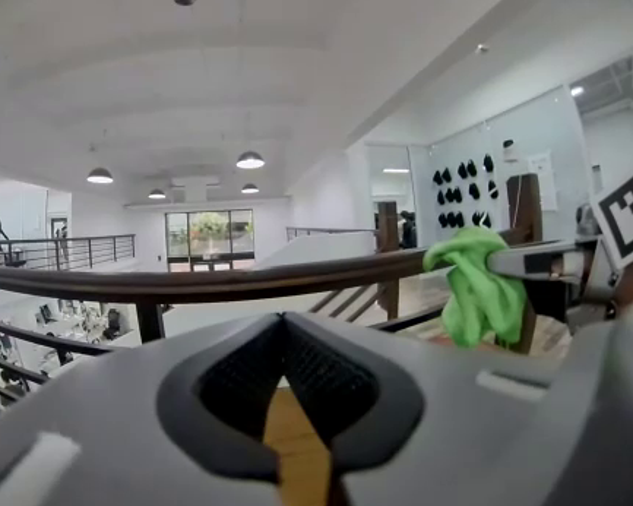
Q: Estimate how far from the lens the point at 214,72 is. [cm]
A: I'd say 228 centimetres.
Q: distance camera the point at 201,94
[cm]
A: About 266 centimetres.
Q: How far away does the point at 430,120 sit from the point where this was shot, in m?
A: Looks like 3.26 metres.
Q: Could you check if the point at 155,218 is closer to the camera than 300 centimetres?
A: nope
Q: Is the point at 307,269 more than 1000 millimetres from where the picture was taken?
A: nope
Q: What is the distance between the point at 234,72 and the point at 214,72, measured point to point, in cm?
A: It comes to 32 centimetres.
